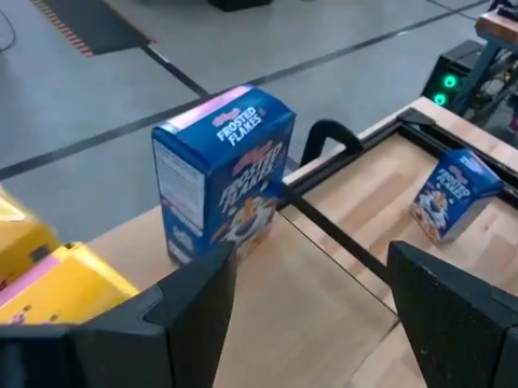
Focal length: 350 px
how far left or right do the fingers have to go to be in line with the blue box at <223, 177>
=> Maybe 4.1 cm to the left.
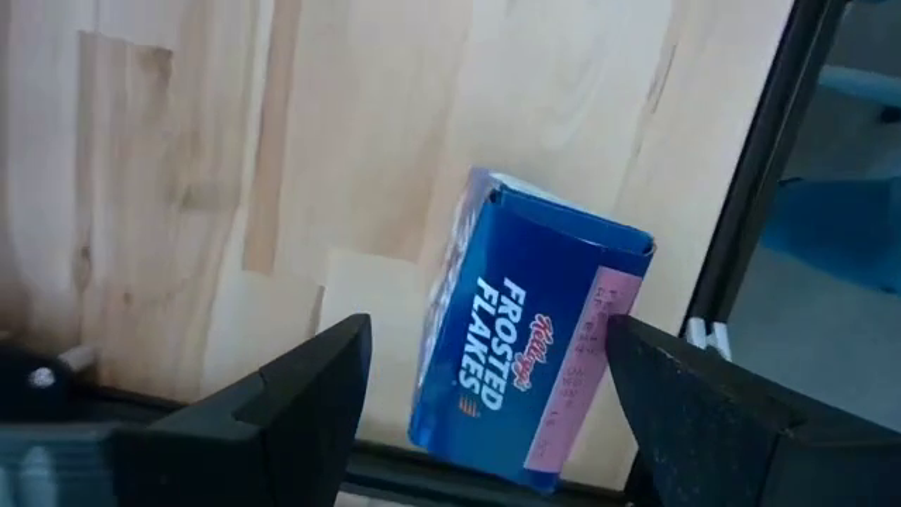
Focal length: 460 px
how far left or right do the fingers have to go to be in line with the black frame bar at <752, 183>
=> Maybe 13.5 cm to the right.
